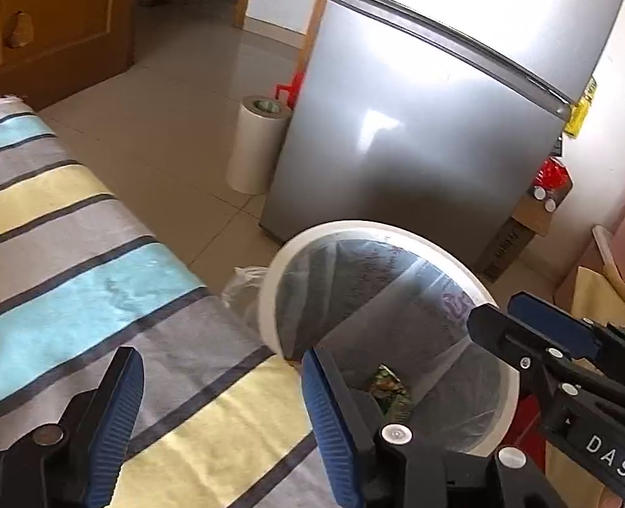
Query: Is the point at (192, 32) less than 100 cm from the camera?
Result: No.
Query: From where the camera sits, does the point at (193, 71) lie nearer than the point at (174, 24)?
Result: Yes.
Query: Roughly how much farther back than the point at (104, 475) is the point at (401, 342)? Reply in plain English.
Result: The point at (401, 342) is farther by 37.3 cm.
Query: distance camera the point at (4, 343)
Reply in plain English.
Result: The point at (4, 343) sits about 15.7 cm away.
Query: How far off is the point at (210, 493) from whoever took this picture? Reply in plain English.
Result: Depth: 15.2 cm.
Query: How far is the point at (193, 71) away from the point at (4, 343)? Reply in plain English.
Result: Somewhere around 173.4 cm.
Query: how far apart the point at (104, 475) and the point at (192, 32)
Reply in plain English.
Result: I get 244.1 cm.
